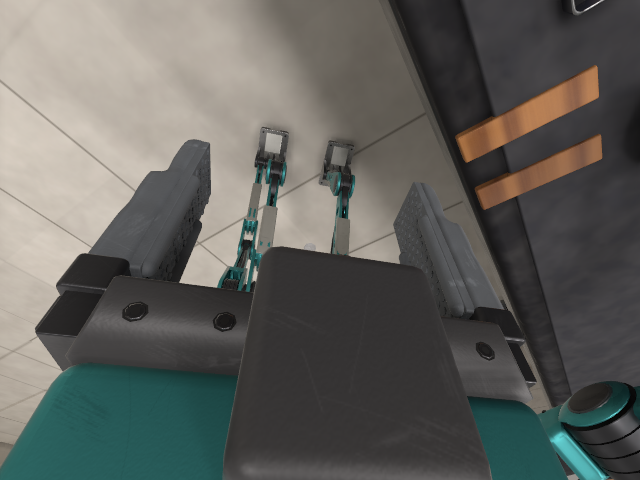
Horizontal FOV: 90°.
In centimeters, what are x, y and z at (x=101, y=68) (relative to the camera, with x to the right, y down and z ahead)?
(-77.9, -61.1, 113.5)

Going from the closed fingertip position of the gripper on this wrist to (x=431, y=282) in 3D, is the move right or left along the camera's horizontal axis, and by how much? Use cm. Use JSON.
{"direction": "right", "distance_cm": 4.7}

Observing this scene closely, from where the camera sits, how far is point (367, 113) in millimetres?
1250

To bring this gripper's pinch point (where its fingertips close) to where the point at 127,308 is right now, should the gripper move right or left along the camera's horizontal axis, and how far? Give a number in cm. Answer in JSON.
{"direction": "left", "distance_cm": 3.5}

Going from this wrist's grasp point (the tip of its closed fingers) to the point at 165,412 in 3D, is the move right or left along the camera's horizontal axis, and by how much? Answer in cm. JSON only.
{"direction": "left", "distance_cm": 2.1}

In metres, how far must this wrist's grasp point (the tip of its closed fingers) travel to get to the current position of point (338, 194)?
0.801

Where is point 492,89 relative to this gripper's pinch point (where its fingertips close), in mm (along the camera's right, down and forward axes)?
(196, -141, 198)

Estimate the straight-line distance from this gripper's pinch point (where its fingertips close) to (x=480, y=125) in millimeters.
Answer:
317

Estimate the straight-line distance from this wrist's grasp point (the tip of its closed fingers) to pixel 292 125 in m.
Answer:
1.209

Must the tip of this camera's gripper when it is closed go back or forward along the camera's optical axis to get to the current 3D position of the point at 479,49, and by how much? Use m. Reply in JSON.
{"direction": "forward", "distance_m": 0.172}

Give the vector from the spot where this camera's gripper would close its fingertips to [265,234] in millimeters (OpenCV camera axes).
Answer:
(-136, 12, 662)

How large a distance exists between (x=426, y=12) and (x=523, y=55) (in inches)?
4.46

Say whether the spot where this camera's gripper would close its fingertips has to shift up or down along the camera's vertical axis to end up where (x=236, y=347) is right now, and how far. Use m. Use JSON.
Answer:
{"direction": "down", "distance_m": 0.047}

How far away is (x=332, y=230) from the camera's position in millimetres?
1649

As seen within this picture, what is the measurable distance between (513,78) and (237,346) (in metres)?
0.413

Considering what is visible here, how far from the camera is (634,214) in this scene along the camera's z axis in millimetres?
473

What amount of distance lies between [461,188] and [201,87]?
3.410 feet

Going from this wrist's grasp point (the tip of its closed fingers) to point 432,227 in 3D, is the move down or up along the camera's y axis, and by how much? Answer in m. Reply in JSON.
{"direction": "down", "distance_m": 0.021}

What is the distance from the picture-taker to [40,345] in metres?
2.363

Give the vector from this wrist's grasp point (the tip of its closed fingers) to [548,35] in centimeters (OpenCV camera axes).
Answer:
(23.4, -18.0, 16.4)
